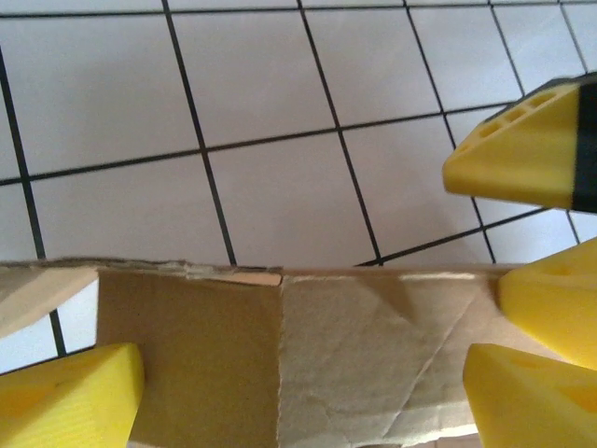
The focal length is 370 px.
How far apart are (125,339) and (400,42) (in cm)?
30.9

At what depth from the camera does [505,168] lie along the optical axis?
0.550 feet

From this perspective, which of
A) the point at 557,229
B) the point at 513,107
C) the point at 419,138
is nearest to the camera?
the point at 513,107

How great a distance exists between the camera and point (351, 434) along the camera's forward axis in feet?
0.294

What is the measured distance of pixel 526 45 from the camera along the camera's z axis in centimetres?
35.5

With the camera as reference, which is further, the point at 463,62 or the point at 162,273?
the point at 463,62

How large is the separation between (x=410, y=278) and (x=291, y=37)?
238 millimetres

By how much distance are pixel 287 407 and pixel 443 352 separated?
4.3 cm

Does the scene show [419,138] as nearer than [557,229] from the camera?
Yes

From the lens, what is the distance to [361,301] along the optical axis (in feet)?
0.298

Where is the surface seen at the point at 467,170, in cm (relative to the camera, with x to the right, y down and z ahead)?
(8.0, -2.6, 17.2)

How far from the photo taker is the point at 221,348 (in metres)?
0.088

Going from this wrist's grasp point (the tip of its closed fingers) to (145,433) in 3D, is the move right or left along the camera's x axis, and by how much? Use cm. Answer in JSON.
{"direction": "left", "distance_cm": 3.9}

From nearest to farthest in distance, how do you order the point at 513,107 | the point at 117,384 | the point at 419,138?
the point at 117,384 < the point at 513,107 < the point at 419,138

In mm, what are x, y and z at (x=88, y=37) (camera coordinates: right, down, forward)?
(-130, -118, 228)

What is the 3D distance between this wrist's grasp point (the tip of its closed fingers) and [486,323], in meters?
0.052

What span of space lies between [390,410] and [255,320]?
0.042m

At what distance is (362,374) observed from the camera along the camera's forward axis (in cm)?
9.0

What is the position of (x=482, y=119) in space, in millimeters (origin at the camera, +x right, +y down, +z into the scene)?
(162, -93, 319)

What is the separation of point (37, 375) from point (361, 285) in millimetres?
72

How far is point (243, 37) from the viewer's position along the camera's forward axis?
0.859ft

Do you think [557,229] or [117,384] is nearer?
[117,384]

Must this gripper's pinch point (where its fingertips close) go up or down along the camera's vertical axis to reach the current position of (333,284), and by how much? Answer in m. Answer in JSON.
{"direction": "up", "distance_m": 0.020}

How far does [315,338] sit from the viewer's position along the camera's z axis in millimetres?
88

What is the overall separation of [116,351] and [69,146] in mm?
175

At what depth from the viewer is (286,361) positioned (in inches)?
3.38

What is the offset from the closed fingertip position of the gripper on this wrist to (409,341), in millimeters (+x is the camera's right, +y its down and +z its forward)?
(28, -5, 0)
